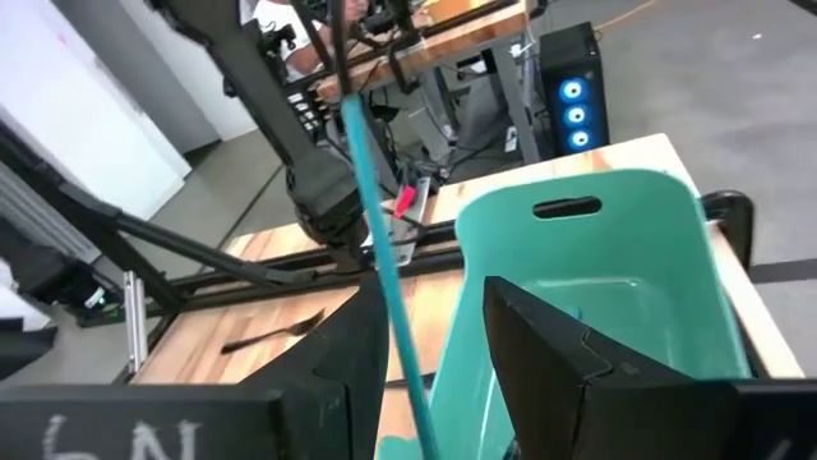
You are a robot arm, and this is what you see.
In the direction the gripper is pointing, how far off is the teal bin @ [617, 262]? I need it in millimeters.
254mm

Sideways adjustment for the teal bin @ [617, 262]? I need it in millimeters.
185mm right

